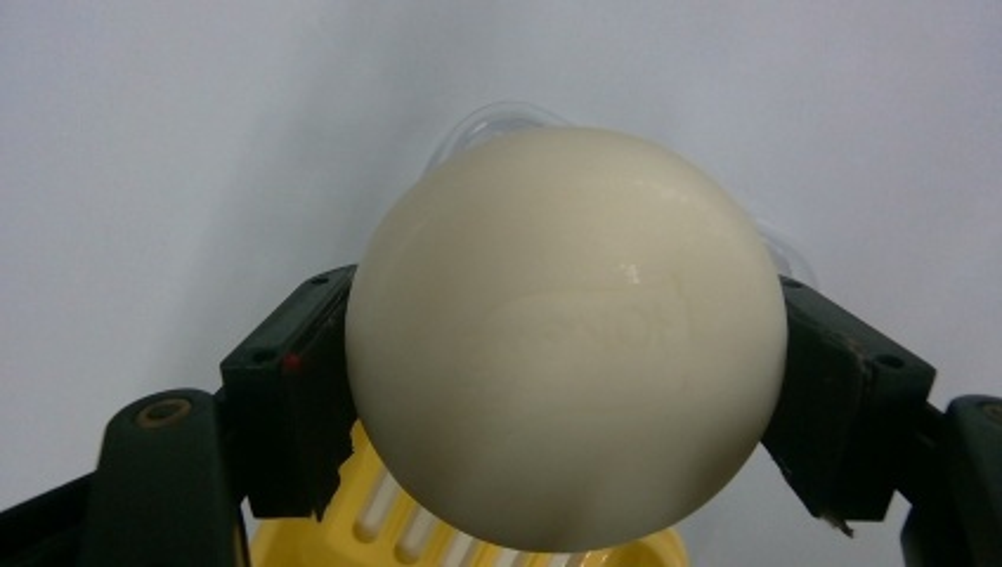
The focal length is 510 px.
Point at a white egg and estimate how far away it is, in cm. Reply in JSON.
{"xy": [568, 315], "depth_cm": 7.0}
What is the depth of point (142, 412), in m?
0.067
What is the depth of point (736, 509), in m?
0.189
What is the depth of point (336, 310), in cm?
8.5
